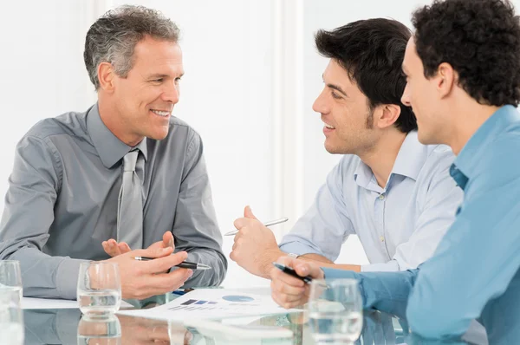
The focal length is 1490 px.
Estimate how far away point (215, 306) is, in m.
2.427
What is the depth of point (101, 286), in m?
2.311
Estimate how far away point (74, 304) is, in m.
2.499
